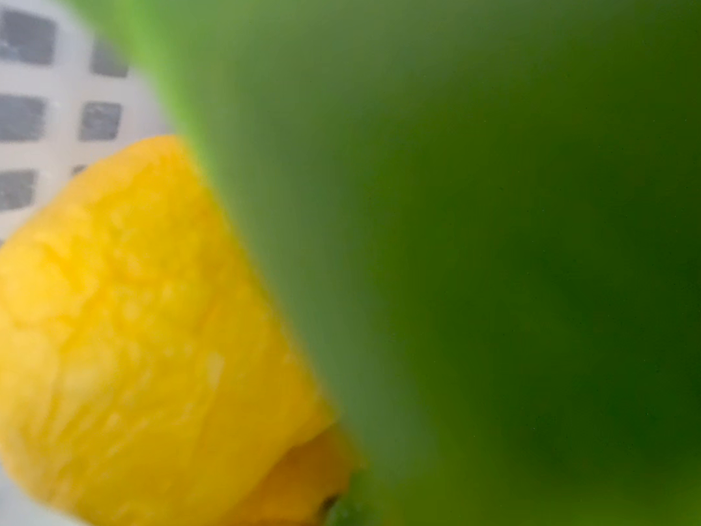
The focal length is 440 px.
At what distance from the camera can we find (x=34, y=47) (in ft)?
0.198

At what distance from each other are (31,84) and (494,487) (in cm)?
9.0

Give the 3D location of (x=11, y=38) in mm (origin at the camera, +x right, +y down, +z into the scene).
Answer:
(-46, -28, 57)

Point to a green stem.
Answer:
(351, 515)

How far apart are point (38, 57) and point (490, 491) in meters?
0.091

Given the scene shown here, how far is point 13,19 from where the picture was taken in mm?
56

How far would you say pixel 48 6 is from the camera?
0.059m

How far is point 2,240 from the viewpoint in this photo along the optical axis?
6.9 cm

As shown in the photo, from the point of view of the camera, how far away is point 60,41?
63 mm

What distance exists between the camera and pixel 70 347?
2.05 inches

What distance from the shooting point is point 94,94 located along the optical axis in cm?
7.2

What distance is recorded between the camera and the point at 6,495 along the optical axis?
96mm

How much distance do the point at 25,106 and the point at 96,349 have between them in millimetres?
37

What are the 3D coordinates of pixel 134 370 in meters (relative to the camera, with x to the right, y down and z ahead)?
(-0.026, 0.012, 0.053)
